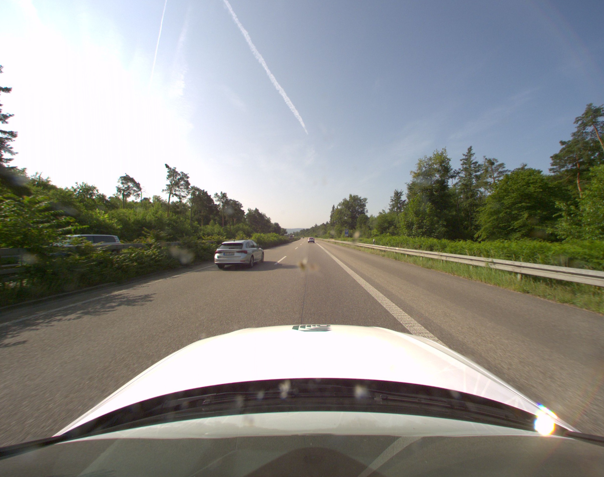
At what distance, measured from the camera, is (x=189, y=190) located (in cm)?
6268

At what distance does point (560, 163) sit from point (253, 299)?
69.8m

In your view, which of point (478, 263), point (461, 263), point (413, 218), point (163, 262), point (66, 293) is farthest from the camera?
point (413, 218)

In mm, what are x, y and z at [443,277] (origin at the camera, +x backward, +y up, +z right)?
(-8281, -1390, 5073)

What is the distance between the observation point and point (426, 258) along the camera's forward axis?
11709mm

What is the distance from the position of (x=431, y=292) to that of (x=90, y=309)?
26.9 feet

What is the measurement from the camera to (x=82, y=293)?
7.01 meters

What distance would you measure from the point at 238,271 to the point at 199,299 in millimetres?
4404

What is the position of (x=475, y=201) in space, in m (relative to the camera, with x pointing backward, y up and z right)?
(-68.59, 10.96, 52.07)

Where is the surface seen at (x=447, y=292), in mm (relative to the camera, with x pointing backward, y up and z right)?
(-6052, -1413, 3833)

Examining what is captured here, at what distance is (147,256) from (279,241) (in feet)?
125

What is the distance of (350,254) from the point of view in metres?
20.2

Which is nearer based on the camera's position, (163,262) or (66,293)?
(66,293)

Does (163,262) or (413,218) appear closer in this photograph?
(163,262)

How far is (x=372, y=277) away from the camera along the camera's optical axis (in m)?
8.49

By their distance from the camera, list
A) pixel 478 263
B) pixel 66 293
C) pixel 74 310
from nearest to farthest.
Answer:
pixel 74 310 < pixel 66 293 < pixel 478 263

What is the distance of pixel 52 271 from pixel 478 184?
77.4m

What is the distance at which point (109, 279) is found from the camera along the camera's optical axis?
26.6 feet

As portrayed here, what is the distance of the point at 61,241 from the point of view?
24.6 ft

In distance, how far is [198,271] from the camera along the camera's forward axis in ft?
37.4

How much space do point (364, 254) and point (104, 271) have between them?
53.3 ft

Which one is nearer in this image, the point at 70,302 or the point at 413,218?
the point at 70,302

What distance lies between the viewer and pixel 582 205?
9.12 m
